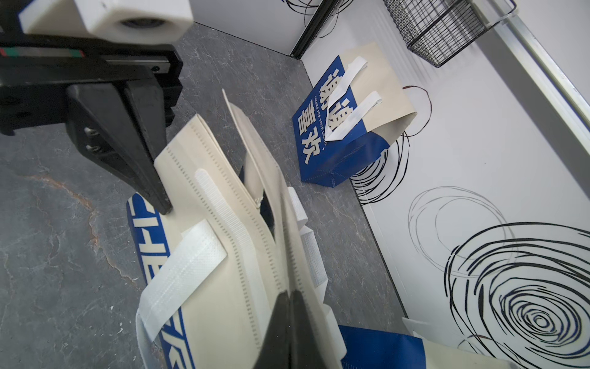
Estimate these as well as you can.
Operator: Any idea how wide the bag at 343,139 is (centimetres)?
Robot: 25.2 centimetres.
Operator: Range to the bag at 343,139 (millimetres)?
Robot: 406 millimetres.
